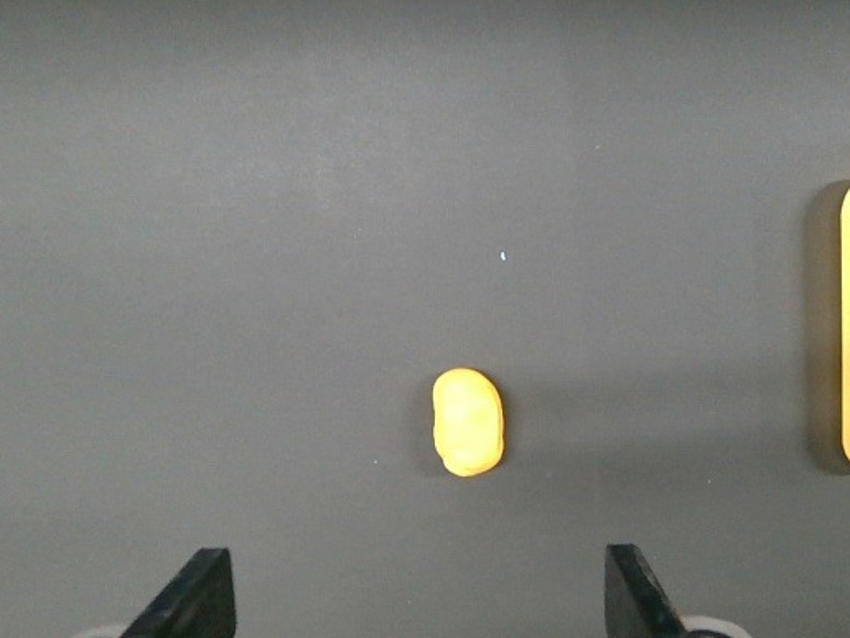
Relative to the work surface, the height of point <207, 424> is 0 cm.
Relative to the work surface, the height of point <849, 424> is 2 cm.
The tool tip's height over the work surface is 41 cm.
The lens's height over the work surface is 56 cm.
